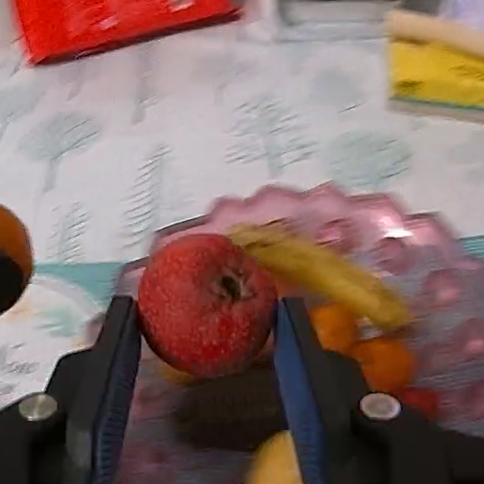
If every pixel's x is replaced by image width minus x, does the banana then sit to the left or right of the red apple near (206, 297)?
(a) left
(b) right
a
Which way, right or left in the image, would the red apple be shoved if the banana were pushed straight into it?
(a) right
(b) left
b
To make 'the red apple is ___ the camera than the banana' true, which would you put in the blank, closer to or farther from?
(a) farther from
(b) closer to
b
